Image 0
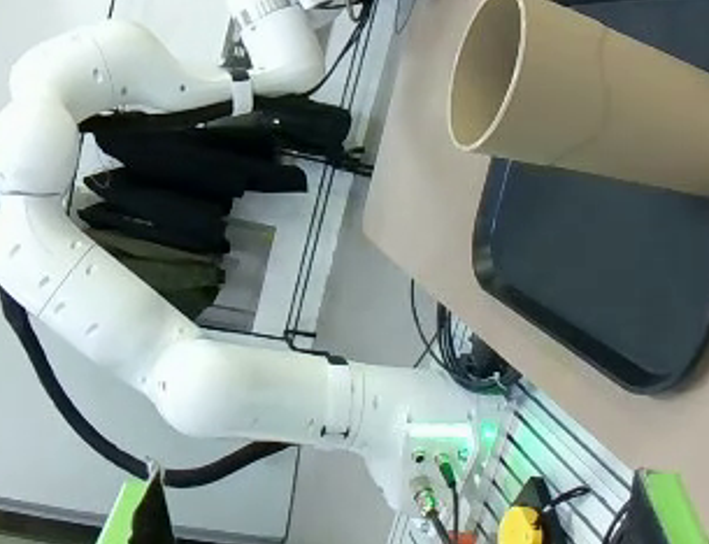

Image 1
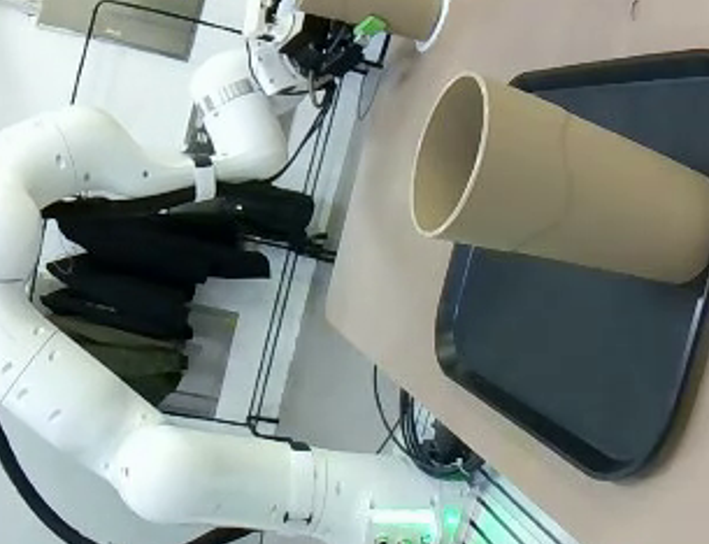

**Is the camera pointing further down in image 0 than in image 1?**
Yes.

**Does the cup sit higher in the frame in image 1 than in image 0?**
No.

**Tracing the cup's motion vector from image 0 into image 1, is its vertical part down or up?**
Down.

